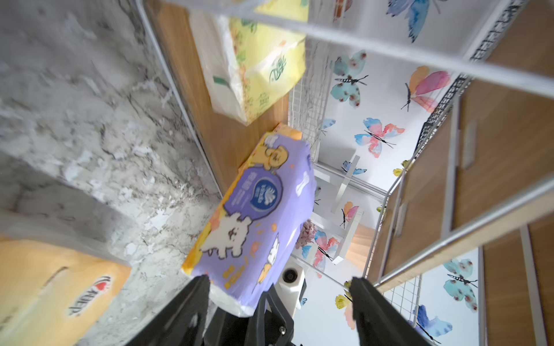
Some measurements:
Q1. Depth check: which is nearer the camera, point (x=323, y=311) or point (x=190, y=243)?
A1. Point (x=190, y=243)

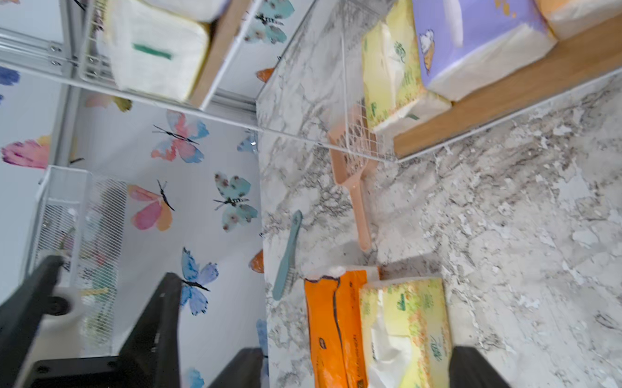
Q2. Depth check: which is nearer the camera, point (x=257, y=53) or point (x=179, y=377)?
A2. Point (x=179, y=377)

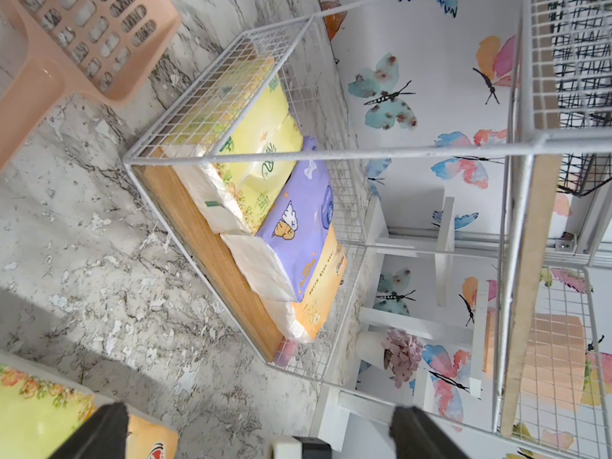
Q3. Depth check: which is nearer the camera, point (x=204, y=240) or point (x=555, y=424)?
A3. Point (x=204, y=240)

